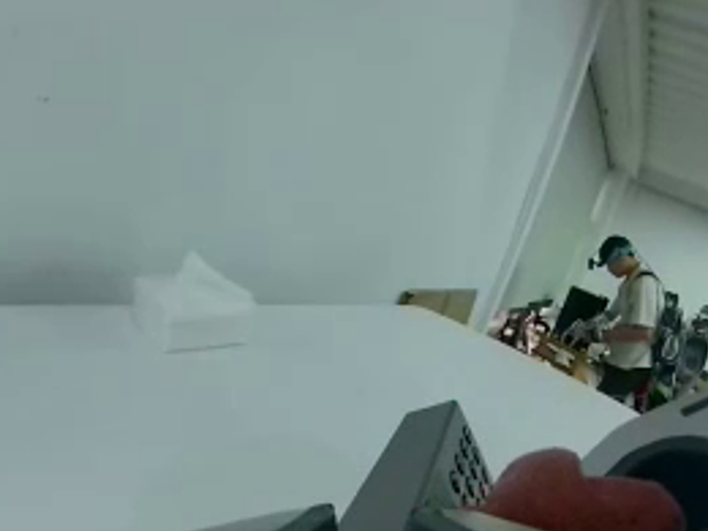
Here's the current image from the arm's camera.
Judging by the image, how wide do you think the tissue is?
Approximately 12.3 cm.

Which lies at the greater depth: the rust-red cloth or the tissue?
The more distant is the tissue.

